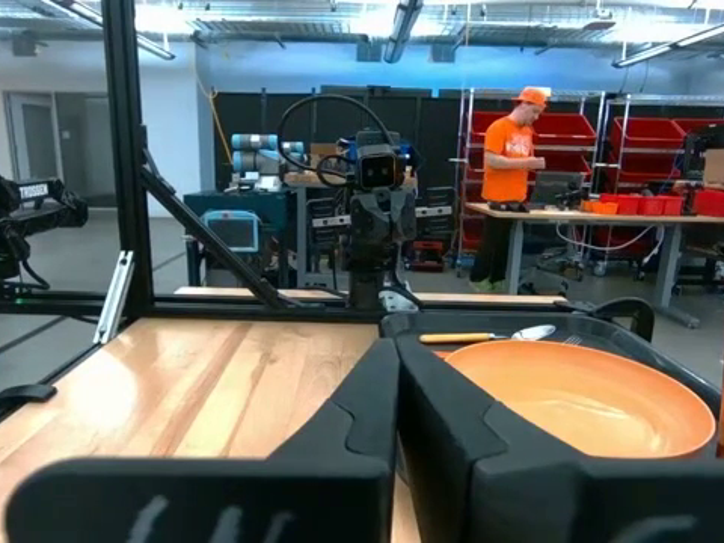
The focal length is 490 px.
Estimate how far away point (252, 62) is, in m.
5.128
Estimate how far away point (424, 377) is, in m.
0.083
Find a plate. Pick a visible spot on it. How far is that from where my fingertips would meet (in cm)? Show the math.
Where the fingertips would meet: at (390, 358), depth ≈ 10.9 cm
Plate: at (605, 401), depth ≈ 50.7 cm
Forward = object depth - fingertip depth = 50.7 - 10.9 = 39.8 cm
Right of the fingertips ≈ 26.4 cm
Down from the fingertips ≈ 11.4 cm
Total distance = √(forward² + right² + down²) = √(39.8² + 26.4² + 11.4²) = 49.1 cm
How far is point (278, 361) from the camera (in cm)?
60.1
